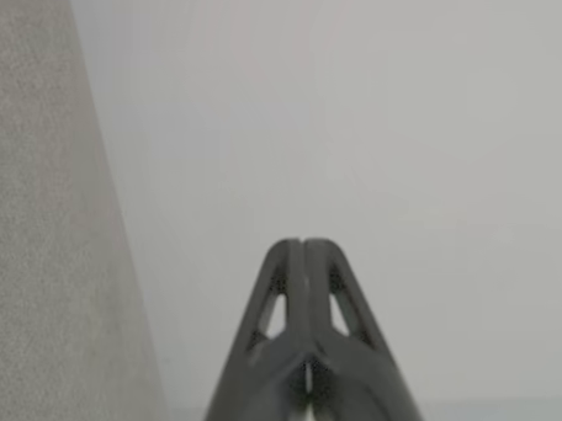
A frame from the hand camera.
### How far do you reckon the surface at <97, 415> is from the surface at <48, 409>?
approx. 7.0 centimeters

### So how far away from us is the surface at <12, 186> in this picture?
approx. 28.6 centimeters

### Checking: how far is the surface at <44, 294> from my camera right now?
approx. 31.6 centimeters

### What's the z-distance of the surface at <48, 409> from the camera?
approx. 31.9 centimeters

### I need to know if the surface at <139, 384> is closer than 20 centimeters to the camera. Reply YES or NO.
NO

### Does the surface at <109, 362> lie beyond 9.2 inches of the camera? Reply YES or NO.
YES

